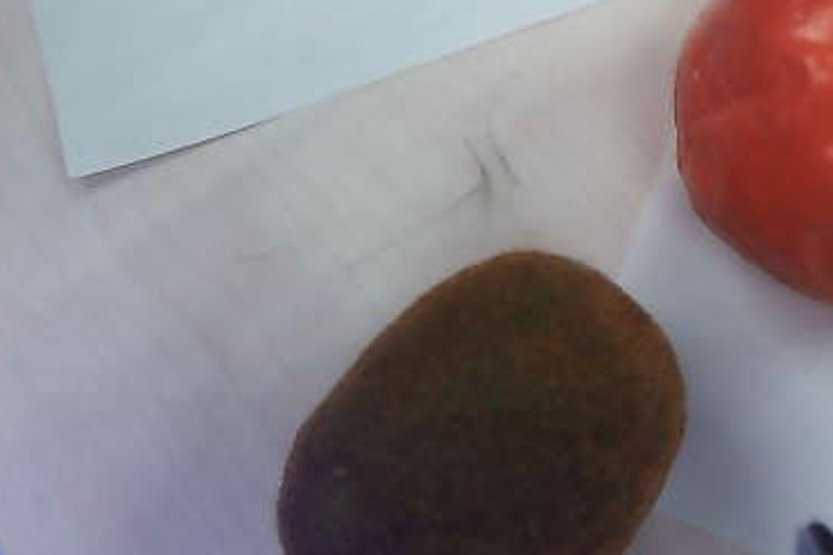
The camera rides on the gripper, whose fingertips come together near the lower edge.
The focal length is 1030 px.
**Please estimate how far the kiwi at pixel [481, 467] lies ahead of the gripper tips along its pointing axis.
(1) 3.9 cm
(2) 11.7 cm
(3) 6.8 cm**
1

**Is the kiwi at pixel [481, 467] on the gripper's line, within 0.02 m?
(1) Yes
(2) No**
2

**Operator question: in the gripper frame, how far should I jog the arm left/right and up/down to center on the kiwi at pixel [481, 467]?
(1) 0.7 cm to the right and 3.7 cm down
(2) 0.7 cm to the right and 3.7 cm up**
1

